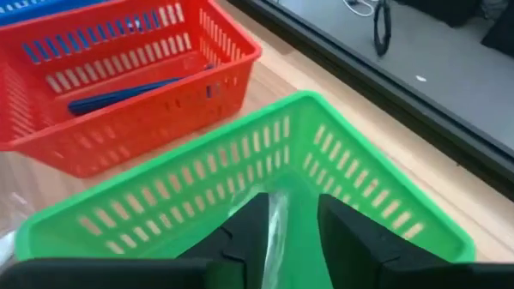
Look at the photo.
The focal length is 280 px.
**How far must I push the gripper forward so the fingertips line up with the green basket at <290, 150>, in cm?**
Around 7.7 centimetres to go.

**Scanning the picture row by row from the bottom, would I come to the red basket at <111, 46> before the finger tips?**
No.

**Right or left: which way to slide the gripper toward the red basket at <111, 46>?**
Left, that's it.

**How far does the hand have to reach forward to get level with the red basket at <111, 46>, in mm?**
Close to 141 millimetres.

